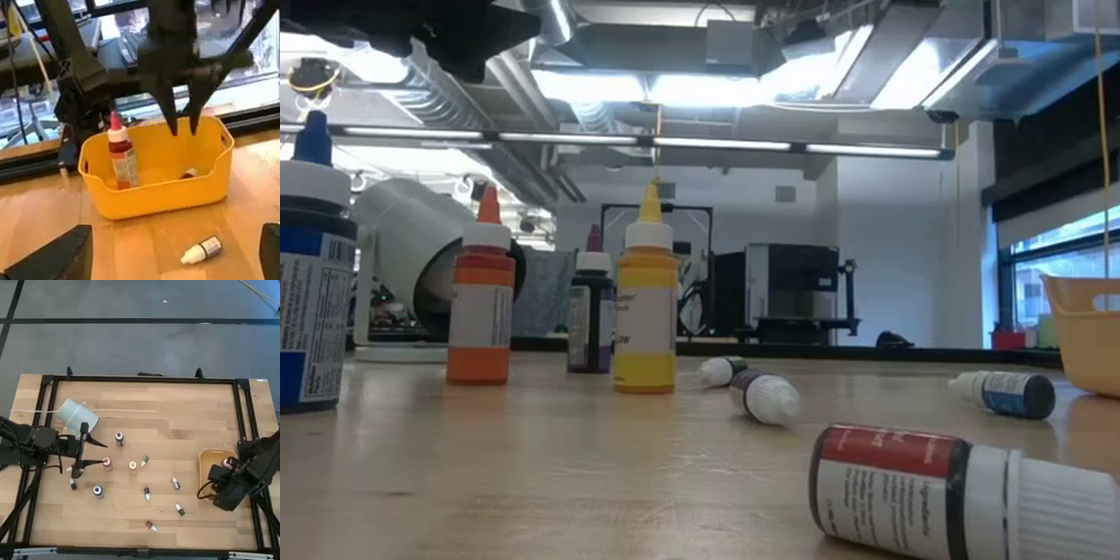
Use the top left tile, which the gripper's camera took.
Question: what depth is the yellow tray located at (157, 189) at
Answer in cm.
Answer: 49.6

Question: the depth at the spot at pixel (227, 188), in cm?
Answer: 52.6

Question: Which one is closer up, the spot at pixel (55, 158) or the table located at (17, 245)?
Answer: table located at (17, 245)

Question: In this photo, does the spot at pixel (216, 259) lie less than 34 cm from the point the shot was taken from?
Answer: No

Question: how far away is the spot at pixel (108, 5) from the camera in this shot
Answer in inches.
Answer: 122.1

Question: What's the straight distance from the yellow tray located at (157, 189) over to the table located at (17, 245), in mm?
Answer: 201

